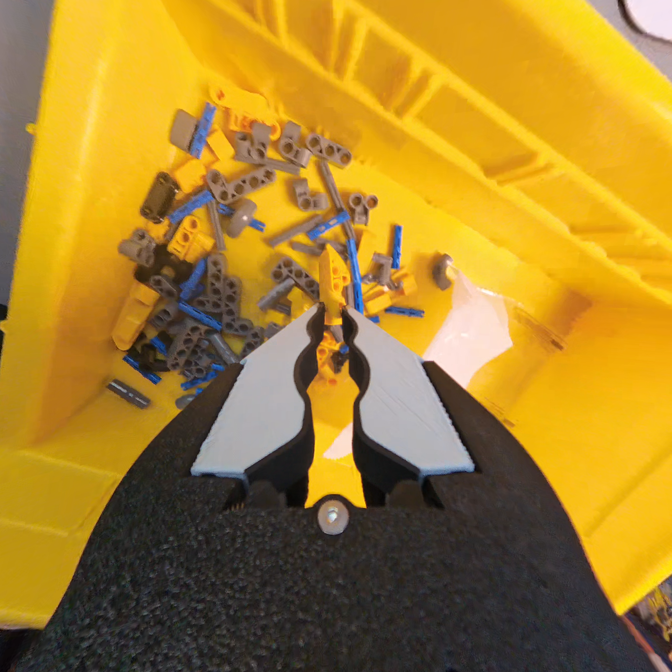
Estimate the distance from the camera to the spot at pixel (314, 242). around 15.6 centimetres
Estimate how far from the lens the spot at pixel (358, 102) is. around 10.0 centimetres
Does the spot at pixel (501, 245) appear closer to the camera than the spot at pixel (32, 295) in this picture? no
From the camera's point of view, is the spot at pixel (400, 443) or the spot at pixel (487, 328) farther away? the spot at pixel (487, 328)
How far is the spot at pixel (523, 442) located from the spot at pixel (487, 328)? around 10.3 centimetres
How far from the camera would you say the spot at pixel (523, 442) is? around 19.4 centimetres
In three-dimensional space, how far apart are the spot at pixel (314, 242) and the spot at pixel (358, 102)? around 6.8 centimetres
